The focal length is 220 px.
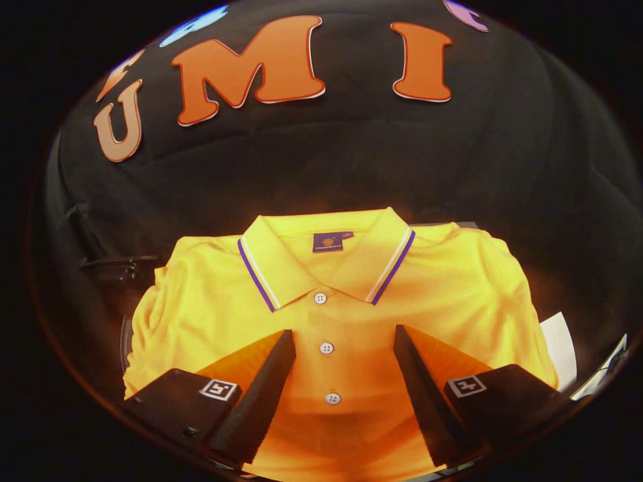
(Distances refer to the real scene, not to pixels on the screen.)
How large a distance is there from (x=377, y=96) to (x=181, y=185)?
0.64 meters

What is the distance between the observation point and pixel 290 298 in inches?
6.55

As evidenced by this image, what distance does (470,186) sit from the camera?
22.55 inches

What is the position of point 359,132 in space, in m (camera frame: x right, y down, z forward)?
(0.088, -0.316, 0.477)

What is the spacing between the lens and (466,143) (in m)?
0.46

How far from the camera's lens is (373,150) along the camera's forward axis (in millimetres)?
513

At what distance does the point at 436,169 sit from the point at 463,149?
0.12 m

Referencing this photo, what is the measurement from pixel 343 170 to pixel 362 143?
0.10m

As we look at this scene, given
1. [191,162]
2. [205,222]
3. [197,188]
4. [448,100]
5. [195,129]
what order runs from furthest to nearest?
[205,222], [197,188], [191,162], [195,129], [448,100]

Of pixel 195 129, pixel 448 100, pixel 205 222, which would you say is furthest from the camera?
pixel 205 222

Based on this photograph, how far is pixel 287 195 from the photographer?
622mm

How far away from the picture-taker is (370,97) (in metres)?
0.40

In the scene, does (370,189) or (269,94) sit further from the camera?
(370,189)

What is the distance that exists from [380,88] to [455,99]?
0.21 meters

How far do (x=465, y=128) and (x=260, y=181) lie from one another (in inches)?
24.56

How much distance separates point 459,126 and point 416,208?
0.35 m

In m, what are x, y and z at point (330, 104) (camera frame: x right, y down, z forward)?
(0.010, -0.376, 0.418)

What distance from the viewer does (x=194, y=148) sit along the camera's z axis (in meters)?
0.48

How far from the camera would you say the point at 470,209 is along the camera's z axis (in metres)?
0.65

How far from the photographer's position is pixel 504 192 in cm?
56.8

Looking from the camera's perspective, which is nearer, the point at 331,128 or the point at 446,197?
the point at 331,128

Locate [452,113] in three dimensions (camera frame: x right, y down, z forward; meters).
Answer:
(0.339, -0.405, 0.398)
